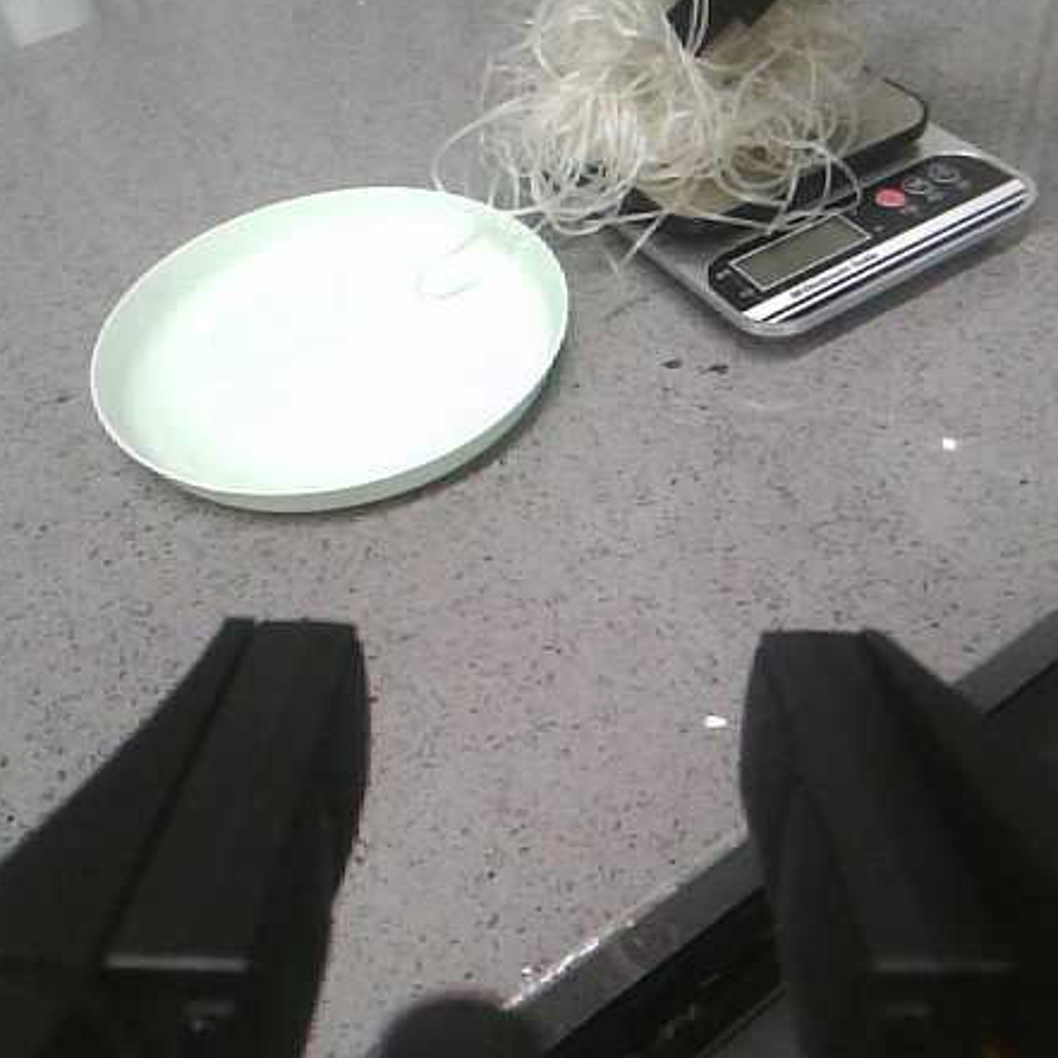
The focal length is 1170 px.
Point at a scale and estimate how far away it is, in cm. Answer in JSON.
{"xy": [934, 197], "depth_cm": 47.5}
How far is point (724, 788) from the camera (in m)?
0.322
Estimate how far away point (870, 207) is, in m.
0.474
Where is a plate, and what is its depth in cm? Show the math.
Location: (338, 345)
Endpoints: (96, 409), (565, 292)
Apparent size = sqrt((565 - 96)^2 + (409 - 292)^2) = 483 px
Actual size ≈ 17.8 cm
Distance from the camera = focal length * actual size / apparent size = 1170 * 17.8 / 483 = 43.1 cm
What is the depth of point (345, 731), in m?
0.104
